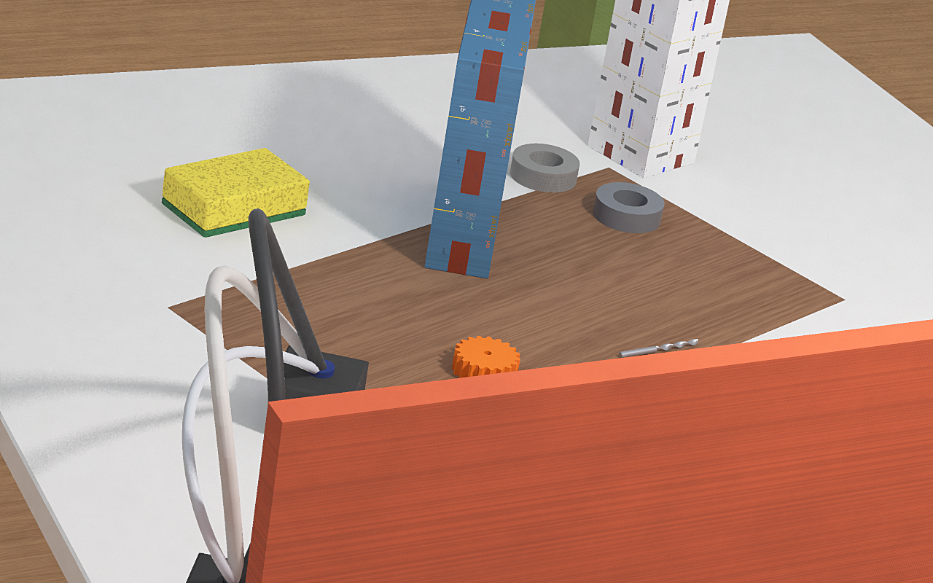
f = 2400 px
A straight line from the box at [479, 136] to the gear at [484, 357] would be 0.20 m long.
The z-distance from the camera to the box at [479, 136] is 1.97 m.
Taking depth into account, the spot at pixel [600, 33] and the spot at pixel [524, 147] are 1.32 m apart.
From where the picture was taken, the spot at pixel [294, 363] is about 1.73 m away.
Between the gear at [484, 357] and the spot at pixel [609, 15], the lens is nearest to the gear at [484, 357].
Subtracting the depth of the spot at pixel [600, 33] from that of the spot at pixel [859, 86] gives -0.99 m.
